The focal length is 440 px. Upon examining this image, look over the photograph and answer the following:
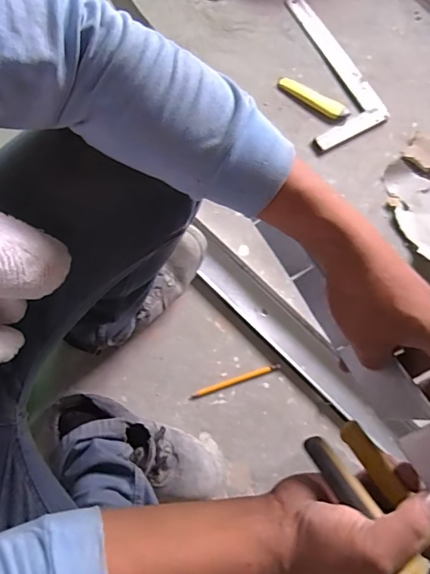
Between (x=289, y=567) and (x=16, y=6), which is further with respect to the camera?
(x=289, y=567)

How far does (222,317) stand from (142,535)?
0.501 m

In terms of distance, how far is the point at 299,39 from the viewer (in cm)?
92.9

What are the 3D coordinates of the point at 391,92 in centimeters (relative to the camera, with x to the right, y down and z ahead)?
(36.9, -41.4, 94.5)

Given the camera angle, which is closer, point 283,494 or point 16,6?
point 16,6

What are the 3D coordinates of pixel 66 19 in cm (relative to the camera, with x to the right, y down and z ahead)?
(-9.6, -17.4, 26.3)

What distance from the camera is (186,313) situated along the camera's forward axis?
0.821 meters

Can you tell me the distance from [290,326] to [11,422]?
1.759 feet

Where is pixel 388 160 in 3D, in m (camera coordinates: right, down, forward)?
(0.341, -0.254, 0.903)

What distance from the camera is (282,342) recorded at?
0.846m

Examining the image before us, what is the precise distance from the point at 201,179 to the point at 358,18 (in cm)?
88.4

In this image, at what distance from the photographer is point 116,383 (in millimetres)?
784

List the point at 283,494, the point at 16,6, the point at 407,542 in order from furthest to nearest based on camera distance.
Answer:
the point at 283,494
the point at 407,542
the point at 16,6

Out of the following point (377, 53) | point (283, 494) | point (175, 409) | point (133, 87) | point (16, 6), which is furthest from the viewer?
point (377, 53)

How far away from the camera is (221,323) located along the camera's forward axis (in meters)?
0.825

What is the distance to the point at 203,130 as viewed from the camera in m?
0.298

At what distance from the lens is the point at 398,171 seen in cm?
90.0

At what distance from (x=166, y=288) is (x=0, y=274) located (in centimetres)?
47.2

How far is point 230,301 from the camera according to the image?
84.1cm

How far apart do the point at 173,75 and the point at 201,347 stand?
22.95 inches

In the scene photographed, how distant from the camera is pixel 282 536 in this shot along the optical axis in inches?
13.44

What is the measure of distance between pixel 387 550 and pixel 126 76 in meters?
0.356

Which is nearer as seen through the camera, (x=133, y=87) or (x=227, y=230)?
(x=133, y=87)
